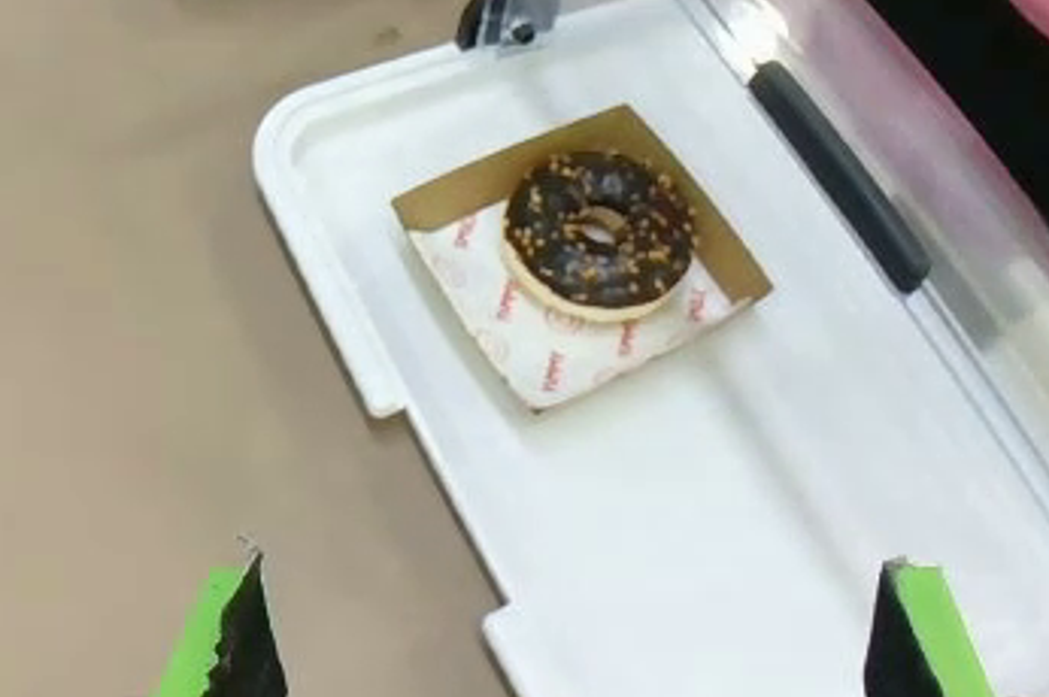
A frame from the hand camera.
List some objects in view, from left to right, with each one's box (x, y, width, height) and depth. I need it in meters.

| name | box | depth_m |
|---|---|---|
| brown cardboard box | [394, 106, 376, 306] | 0.510 |
| chocolate donut | [503, 152, 191, 169] | 0.525 |

